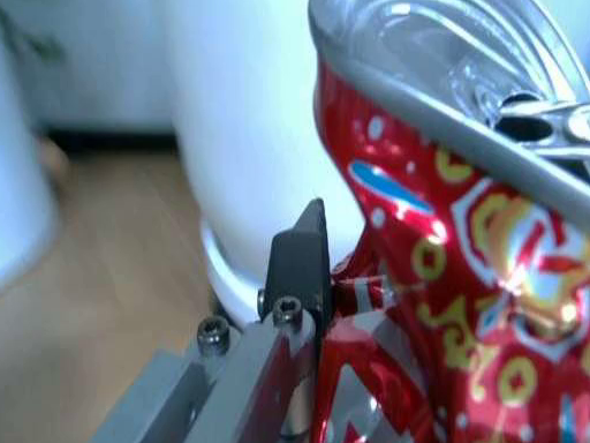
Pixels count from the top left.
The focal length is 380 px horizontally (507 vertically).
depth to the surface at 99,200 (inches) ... 37.2
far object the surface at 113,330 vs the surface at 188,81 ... surface at 113,330
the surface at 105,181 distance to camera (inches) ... 39.7
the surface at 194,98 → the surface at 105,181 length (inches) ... 28.5
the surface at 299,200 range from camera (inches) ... 15.0
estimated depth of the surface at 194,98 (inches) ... 15.8
